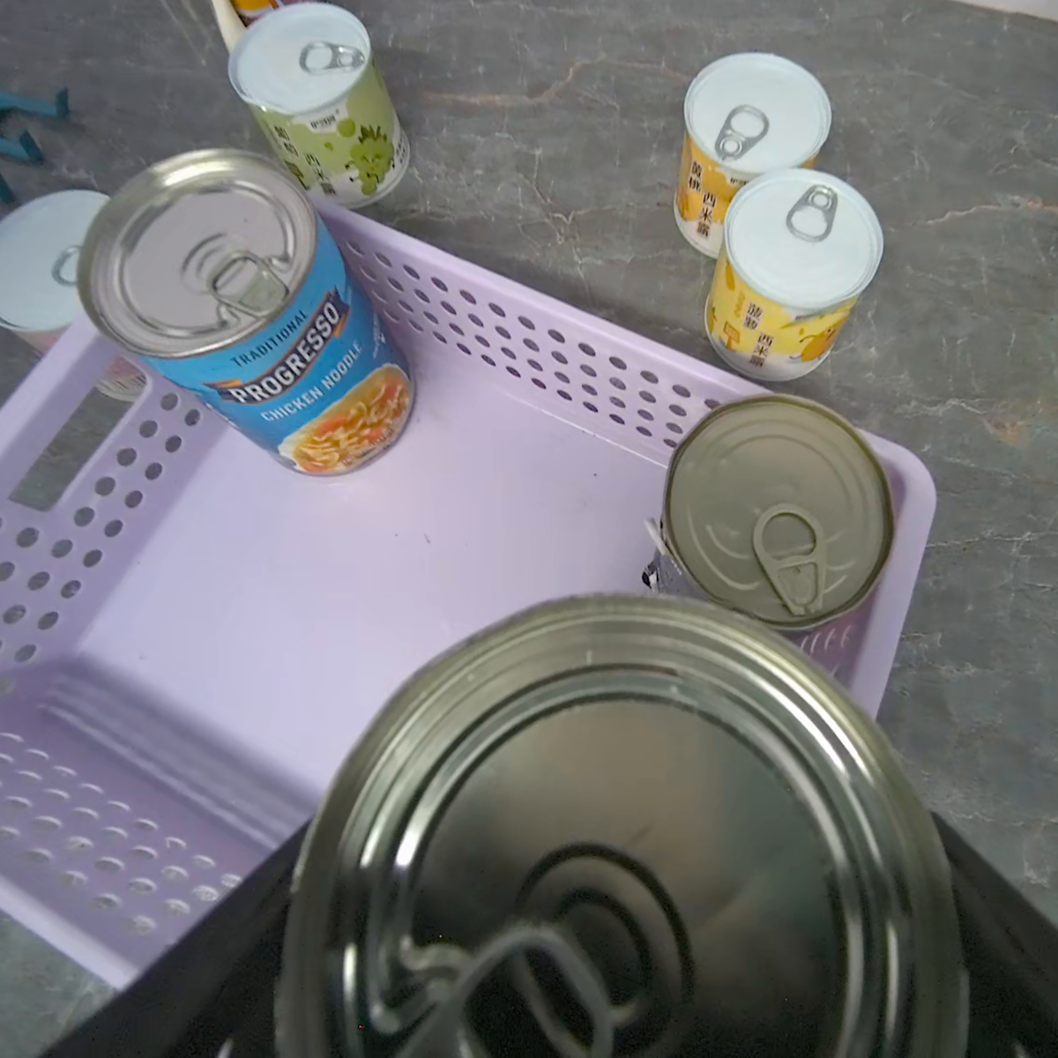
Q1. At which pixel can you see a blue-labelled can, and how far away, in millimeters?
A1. (x=249, y=312), 205 millimetres

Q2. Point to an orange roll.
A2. I don't see any orange roll in this image.

